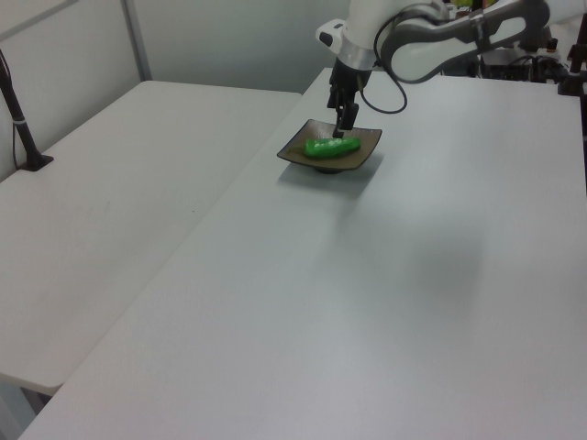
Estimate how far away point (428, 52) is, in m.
0.896
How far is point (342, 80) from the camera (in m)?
1.083
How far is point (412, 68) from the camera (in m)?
0.915
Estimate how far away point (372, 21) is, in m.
0.968
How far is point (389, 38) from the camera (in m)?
0.917
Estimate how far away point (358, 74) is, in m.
1.073
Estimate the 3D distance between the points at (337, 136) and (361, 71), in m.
0.147
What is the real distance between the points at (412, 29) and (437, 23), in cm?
6.5
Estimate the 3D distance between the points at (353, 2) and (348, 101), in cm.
19.2
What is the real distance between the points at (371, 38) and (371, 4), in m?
0.066
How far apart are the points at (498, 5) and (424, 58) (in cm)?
13.0
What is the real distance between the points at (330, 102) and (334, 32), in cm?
19.8
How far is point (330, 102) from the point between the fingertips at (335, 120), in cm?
4.6
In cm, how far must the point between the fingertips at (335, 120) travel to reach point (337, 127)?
5.7
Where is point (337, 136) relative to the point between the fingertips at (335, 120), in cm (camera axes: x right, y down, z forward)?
0.3, 4.0, -4.1
